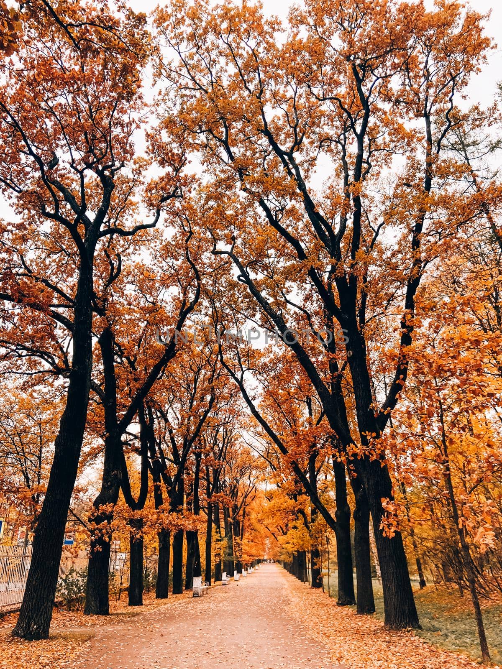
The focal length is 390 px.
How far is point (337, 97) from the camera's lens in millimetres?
10602

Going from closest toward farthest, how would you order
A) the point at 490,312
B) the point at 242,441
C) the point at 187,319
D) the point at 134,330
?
the point at 490,312 → the point at 134,330 → the point at 187,319 → the point at 242,441

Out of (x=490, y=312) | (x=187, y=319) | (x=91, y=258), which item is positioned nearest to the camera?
(x=91, y=258)

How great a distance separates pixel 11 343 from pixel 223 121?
27.2 ft

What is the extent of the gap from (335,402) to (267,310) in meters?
3.18

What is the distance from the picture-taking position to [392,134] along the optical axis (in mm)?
10539

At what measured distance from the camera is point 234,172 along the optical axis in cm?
1144

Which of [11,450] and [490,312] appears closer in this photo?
[490,312]

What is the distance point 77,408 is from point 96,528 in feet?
12.7

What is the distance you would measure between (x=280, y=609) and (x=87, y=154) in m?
15.3

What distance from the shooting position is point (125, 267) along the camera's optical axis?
46.8 ft

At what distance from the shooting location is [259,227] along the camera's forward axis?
12.3m

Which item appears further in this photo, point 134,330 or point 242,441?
point 242,441

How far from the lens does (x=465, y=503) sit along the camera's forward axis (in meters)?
4.63

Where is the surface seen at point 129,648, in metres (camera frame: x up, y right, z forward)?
(-5.96, -2.30, 7.39)

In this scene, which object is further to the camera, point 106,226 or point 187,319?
point 187,319

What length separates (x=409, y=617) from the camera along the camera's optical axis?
8148 millimetres

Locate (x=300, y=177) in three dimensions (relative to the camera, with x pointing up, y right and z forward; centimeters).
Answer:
(435, 139, 1081)

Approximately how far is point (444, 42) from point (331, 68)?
2.81 meters

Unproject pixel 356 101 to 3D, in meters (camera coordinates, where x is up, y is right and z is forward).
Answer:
(6.43, 2.90, 10.75)

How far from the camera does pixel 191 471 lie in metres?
22.4

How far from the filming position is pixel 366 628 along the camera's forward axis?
8.98 m

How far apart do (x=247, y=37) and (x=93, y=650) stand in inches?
559
